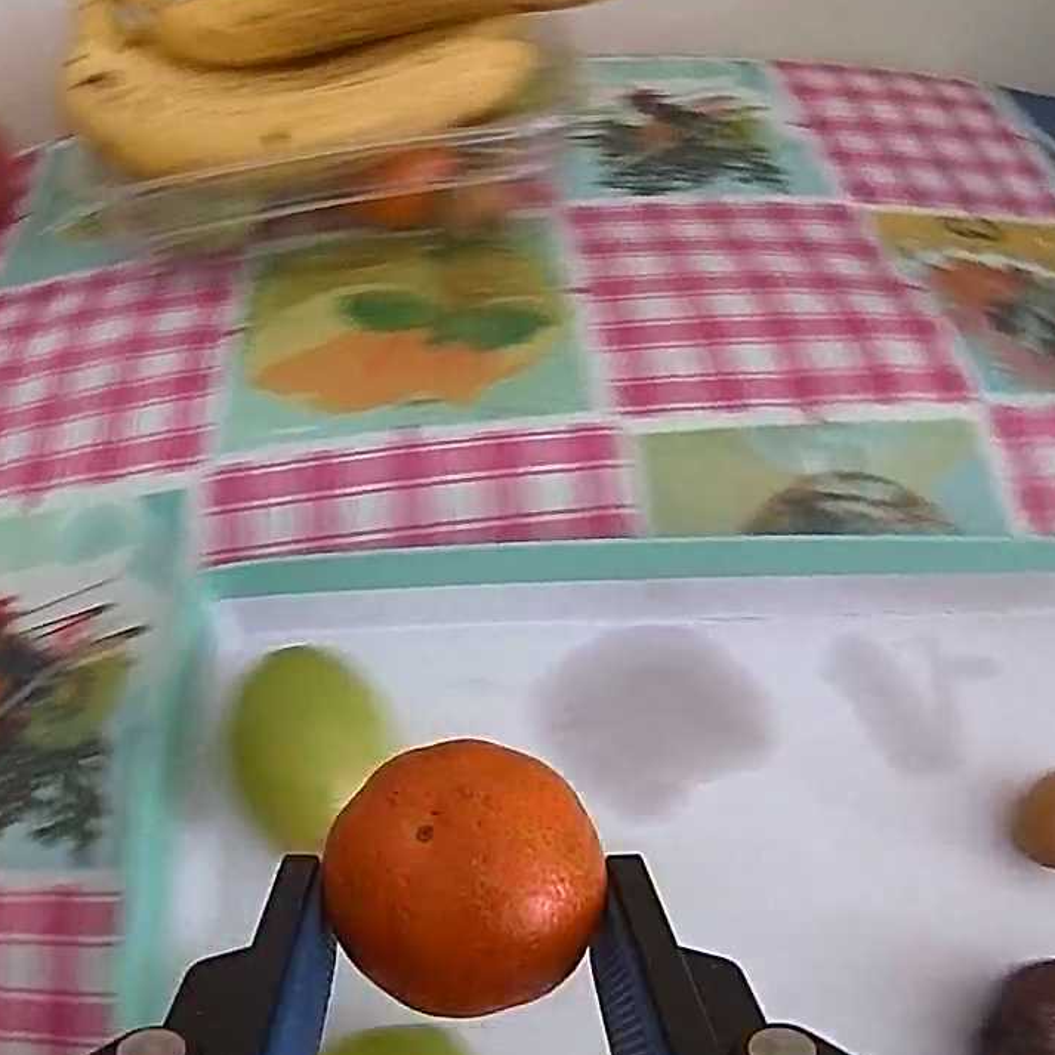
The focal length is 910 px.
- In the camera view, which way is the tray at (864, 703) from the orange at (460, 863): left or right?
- right
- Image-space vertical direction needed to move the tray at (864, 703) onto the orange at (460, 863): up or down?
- down
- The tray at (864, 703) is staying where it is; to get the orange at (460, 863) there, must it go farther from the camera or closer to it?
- farther
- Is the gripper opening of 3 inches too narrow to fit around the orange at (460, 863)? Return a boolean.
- false
